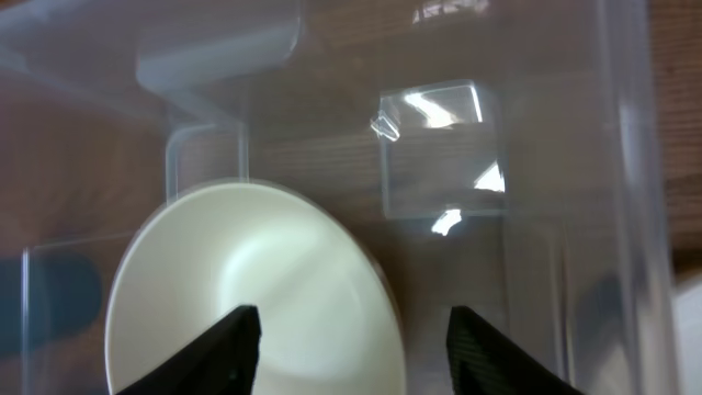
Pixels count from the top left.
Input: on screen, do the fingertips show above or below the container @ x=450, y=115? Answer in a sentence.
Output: The fingertips appear below the container @ x=450, y=115 in the photo.
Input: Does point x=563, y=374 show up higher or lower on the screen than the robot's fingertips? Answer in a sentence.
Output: In the 2D image, point x=563, y=374 appears lower than the robot's fingertips.
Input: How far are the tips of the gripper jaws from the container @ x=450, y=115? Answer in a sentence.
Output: I estimate 15 centimeters.
